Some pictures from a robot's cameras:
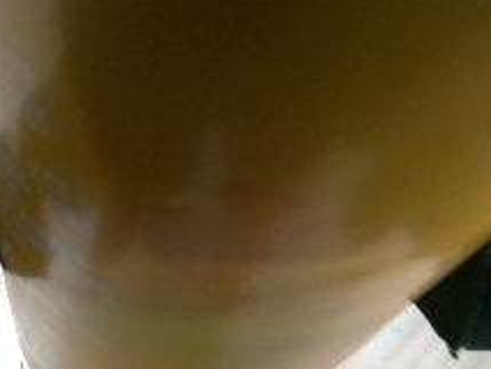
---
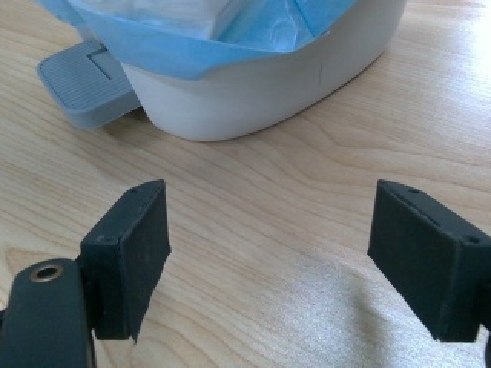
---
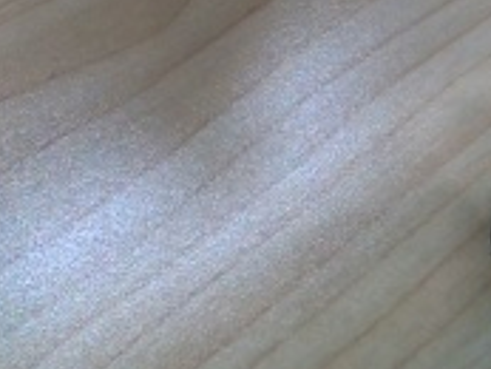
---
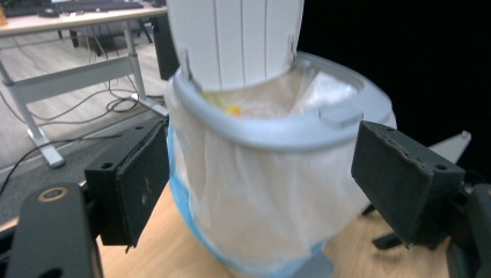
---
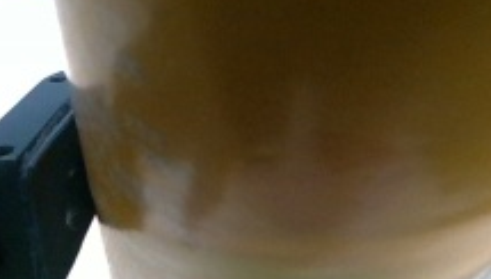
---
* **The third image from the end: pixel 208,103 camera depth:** 0.106m
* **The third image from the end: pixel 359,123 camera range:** 0.109m
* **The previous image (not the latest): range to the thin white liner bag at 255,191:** 0.199m
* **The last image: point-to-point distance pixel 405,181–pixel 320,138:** 0.012m
